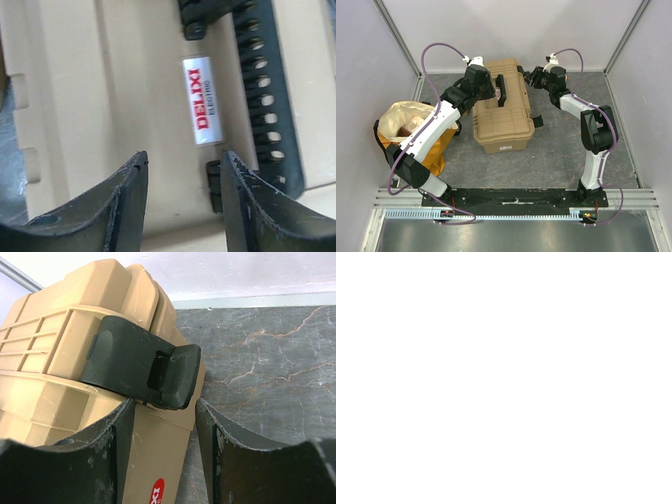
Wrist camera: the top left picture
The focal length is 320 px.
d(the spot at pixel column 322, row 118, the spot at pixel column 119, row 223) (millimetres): 181
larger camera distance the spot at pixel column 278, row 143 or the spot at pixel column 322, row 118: spot at pixel column 322, row 118
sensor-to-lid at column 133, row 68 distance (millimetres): 212
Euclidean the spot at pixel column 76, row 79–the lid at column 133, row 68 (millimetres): 38
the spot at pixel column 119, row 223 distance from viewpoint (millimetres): 88
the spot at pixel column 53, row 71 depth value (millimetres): 188
